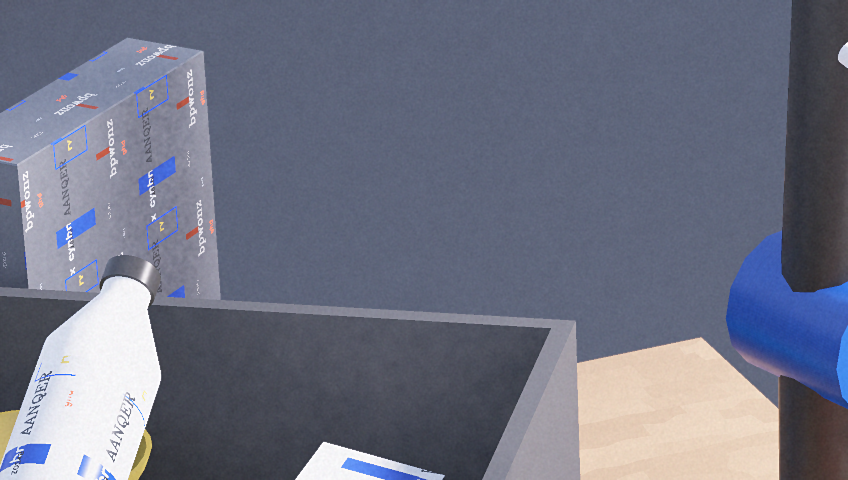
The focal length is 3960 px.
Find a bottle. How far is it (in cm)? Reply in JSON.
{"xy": [91, 385], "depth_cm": 201.4}
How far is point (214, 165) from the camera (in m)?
4.531
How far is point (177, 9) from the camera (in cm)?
500.2
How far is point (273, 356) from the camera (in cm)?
216.9
